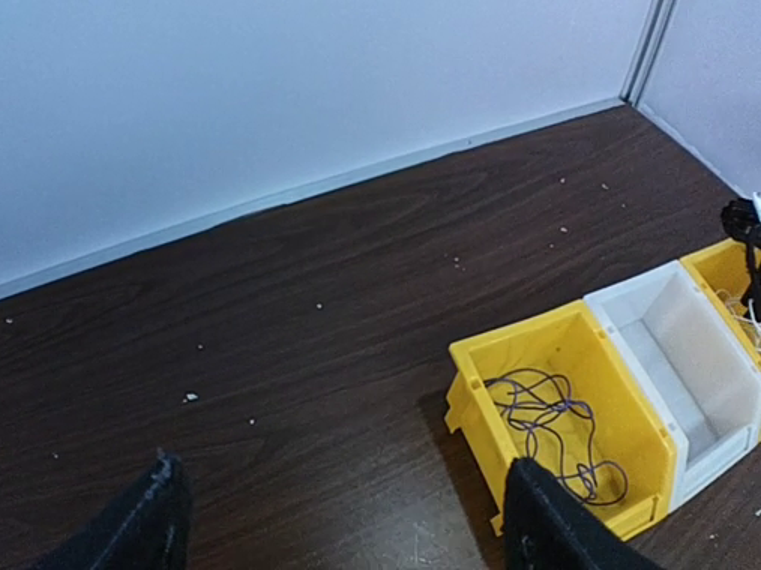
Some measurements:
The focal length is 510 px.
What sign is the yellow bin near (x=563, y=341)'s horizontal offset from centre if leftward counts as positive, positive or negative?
negative
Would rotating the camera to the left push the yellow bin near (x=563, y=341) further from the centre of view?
yes
